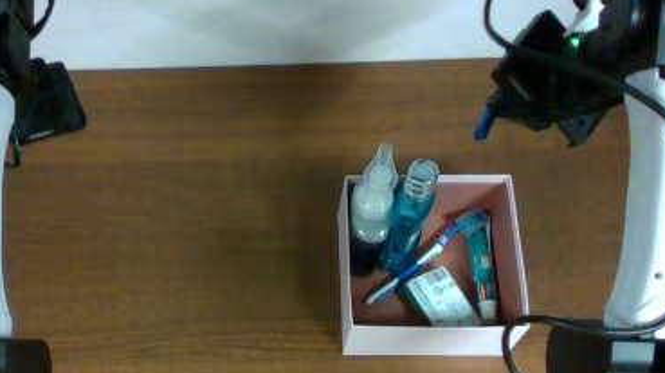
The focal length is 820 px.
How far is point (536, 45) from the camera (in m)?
0.691
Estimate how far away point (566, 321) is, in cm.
64.1
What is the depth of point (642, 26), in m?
0.538
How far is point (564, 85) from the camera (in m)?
0.667
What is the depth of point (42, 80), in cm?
75.2
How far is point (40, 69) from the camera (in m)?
0.752
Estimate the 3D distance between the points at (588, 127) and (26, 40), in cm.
47.1
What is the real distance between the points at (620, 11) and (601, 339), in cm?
22.2
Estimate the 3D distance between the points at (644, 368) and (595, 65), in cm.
23.9
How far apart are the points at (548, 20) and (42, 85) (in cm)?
44.8
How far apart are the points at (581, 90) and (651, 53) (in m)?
0.122
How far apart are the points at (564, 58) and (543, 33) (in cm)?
4.4
